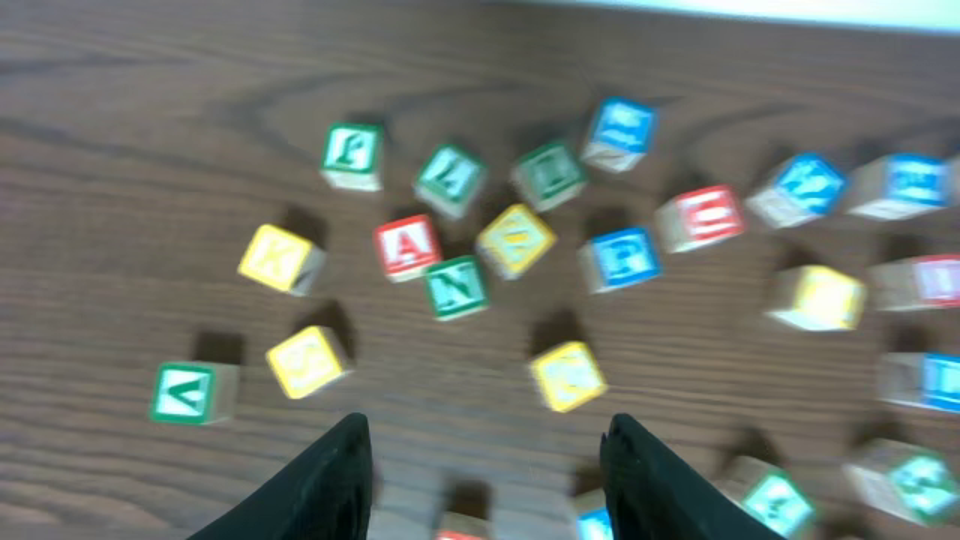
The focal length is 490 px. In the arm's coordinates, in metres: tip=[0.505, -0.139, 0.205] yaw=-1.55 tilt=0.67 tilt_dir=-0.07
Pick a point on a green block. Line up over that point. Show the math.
Green block: pixel (455, 279)
Spot straight below the gripper: (455, 396)
Error right in the picture ≈ -0.003 m
Error up in the picture ≈ 0.065 m
Picture right, in the arm's axes = (cos(yaw), sin(yaw)) = (cos(-1.55), sin(-1.55)) = (0.021, -1.000)
Picture up, in the arm's axes = (-sin(yaw), cos(yaw)) = (1.000, 0.021)
Move = error right × picture right + error up × picture up = -0.003 × (0.021, -1.000) + 0.065 × (1.000, 0.021) = (0.065, 0.004) m
New position = tip + move = (0.505, -0.139) + (0.065, 0.004) = (0.570, -0.135) m
Length of the move = √(0.065² + 0.004²) = 0.065 m
Lined up to begin with (within 0.02 m)? 0.065 ≥ 0.02, so no
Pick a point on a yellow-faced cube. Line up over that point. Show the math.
Yellow-faced cube: pixel (567, 375)
Spot straight below the gripper: (455, 396)
Error right in the picture ≈ 0.060 m
Error up in the picture ≈ 0.014 m
Picture right, in the arm's axes = (cos(yaw), sin(yaw)) = (cos(-1.55), sin(-1.55)) = (0.021, -1.000)
Picture up, in the arm's axes = (-sin(yaw), cos(yaw)) = (1.000, 0.021)
Move = error right × picture right + error up × picture up = 0.060 × (0.021, -1.000) + 0.014 × (1.000, 0.021) = (0.015, -0.060) m
New position = tip + move = (0.505, -0.139) + (0.015, -0.060) = (0.520, -0.199) m
Length of the move = √(0.015² + (-0.060)²) = 0.062 m
Lined up to begin with (within 0.02 m)? 0.062 ≥ 0.02, so no
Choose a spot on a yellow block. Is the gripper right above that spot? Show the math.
Yellow block: pixel (275, 257)
Spot straight below the gripper: (455, 396)
Error right in the picture ≈ -0.103 m
Error up in the picture ≈ 0.076 m
Picture right, in the arm's axes = (cos(yaw), sin(yaw)) = (cos(-1.55), sin(-1.55)) = (0.021, -1.000)
Picture up, in the arm's axes = (-sin(yaw), cos(yaw)) = (1.000, 0.021)
Move = error right × picture right + error up × picture up = -0.103 × (0.021, -1.000) + 0.076 × (1.000, 0.021) = (0.074, 0.105) m
New position = tip + move = (0.505, -0.139) + (0.074, 0.105) = (0.579, -0.034) m
Length of the move = √(0.074² + 0.105²) = 0.128 m
Lined up (within 0.02 m)? 0.128 ≥ 0.02, so no
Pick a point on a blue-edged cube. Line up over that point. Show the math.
Blue-edged cube: pixel (624, 120)
Spot straight below the gripper: (455, 396)
Error right in the picture ≈ 0.097 m
Error up in the picture ≈ 0.165 m
Picture right, in the arm's axes = (cos(yaw), sin(yaw)) = (cos(-1.55), sin(-1.55)) = (0.021, -1.000)
Picture up, in the arm's axes = (-sin(yaw), cos(yaw)) = (1.000, 0.021)
Move = error right × picture right + error up × picture up = 0.097 × (0.021, -1.000) + 0.165 × (1.000, 0.021) = (0.167, -0.094) m
New position = tip + move = (0.505, -0.139) + (0.167, -0.094) = (0.672, -0.233) m
Length of the move = √(0.167² + (-0.094)²) = 0.192 m
Lined up to begin with (within 0.02 m)? 0.192 ≥ 0.02, so no
